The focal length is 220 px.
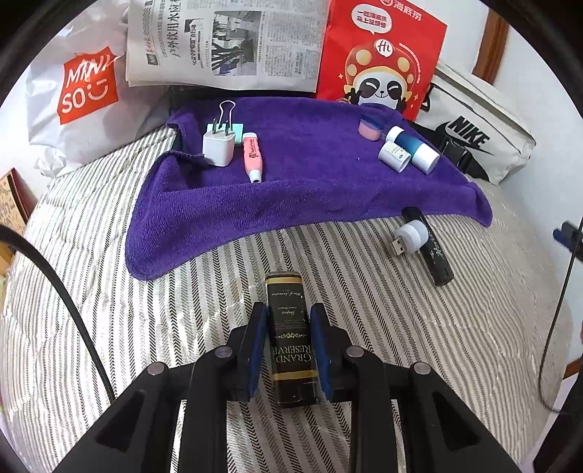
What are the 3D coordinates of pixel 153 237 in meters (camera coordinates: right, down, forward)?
(-0.085, -0.010, 0.123)

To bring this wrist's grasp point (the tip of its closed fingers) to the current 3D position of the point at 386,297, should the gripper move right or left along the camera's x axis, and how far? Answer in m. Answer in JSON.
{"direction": "right", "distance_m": 0.068}

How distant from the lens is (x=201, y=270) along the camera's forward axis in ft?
0.457

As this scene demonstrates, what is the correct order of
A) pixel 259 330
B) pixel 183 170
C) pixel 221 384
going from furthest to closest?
pixel 183 170 > pixel 259 330 > pixel 221 384

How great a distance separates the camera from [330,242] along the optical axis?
6.44 inches

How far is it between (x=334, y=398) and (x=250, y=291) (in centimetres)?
8.5

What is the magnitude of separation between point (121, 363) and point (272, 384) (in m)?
0.093

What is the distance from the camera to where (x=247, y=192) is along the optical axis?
0.436 feet

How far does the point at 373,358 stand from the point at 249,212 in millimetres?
113

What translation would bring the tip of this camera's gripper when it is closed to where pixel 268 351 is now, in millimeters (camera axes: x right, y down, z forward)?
(-10, 20, -16)

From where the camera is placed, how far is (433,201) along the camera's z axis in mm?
188

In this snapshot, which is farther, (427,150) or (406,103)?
(406,103)

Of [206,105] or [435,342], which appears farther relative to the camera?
[206,105]

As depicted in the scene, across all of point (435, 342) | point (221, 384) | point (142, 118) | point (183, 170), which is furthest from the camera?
point (142, 118)

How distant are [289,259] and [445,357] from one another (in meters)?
0.136

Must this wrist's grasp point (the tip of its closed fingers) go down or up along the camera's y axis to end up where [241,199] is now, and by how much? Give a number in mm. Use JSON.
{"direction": "up", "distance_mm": 68}

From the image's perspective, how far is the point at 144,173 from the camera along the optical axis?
0.633 feet

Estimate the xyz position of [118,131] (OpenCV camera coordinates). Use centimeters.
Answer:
(-21.9, -15.7, 19.4)

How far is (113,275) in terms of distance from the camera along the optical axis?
0.126m

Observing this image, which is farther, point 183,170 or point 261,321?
point 183,170

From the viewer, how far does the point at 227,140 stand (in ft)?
0.574

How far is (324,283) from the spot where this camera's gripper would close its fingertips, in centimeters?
3.2

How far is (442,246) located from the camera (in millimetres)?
180

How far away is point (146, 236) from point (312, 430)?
15.0 cm

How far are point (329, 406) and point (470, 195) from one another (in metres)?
0.264

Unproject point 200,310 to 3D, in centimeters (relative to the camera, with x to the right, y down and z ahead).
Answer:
(-5.2, 3.5, 12.4)

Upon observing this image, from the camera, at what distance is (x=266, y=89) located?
0.795 feet
